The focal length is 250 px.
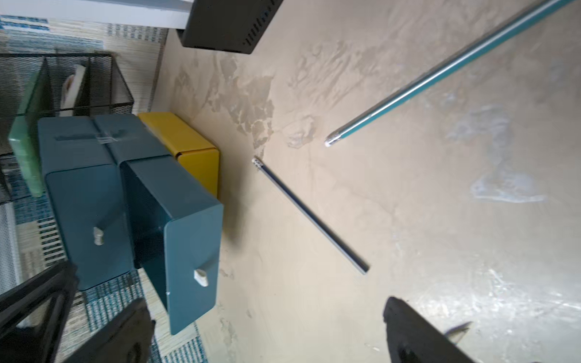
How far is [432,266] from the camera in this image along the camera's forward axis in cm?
20.7

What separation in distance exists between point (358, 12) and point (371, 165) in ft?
0.39

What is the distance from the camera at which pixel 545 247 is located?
160 millimetres

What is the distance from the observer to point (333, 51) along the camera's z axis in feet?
0.74

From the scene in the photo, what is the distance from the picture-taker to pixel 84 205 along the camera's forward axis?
0.968 ft

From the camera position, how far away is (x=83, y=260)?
322mm

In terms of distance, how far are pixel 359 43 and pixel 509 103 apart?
109 mm

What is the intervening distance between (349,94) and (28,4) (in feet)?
0.86

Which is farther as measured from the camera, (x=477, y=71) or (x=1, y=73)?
(x=1, y=73)

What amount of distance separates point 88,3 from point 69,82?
0.42 metres

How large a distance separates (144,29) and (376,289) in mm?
606

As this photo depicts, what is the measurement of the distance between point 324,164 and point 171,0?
0.21 metres

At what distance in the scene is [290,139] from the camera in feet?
0.94

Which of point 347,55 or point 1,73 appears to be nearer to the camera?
point 347,55

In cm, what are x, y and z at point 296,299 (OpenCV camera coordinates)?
(0.7, 14.9, 34.0)

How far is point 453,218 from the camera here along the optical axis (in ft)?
0.62

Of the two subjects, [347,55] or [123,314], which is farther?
[347,55]

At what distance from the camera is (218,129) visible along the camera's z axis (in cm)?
40.1

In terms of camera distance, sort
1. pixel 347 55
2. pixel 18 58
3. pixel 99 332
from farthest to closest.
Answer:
pixel 18 58 > pixel 347 55 > pixel 99 332

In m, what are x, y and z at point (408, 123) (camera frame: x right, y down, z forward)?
(0.088, -0.041, 0.196)

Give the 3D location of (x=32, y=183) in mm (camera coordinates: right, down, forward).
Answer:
(-573, 4, 491)

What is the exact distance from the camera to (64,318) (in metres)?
0.19

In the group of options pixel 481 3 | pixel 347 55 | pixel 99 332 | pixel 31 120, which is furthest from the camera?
pixel 31 120
